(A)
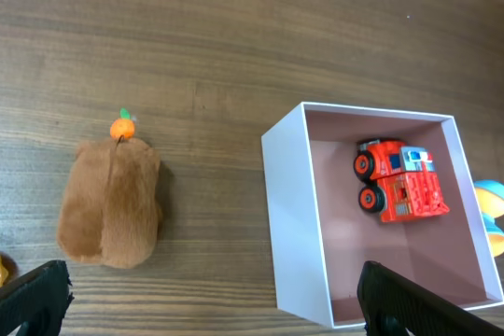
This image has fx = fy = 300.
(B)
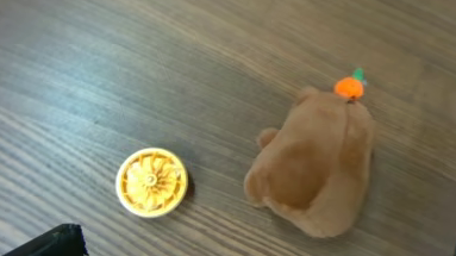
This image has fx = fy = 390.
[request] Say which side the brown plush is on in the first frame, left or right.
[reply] Left
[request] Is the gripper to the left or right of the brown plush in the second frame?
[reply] Left
